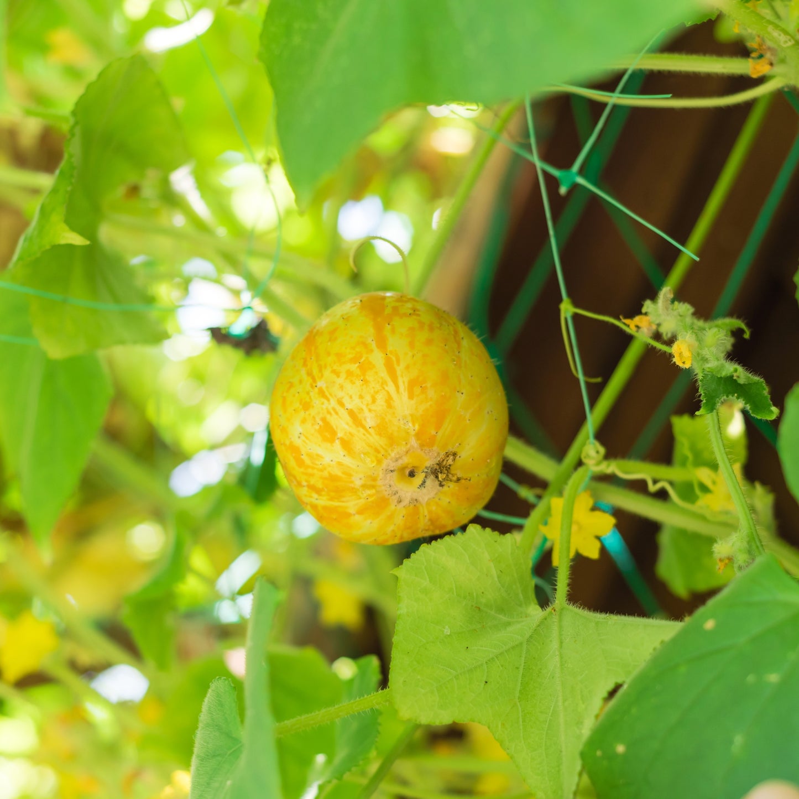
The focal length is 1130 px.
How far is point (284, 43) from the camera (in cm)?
29.7
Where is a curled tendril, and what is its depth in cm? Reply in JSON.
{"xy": [391, 244], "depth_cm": 39.0}
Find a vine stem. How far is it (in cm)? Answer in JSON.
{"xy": [638, 346], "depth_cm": 40.7}
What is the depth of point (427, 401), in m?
0.361
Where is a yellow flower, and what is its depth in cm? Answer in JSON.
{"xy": [579, 527], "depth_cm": 39.0}
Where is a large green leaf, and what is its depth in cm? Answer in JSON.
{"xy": [77, 209], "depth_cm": 41.3}
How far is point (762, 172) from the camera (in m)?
0.503
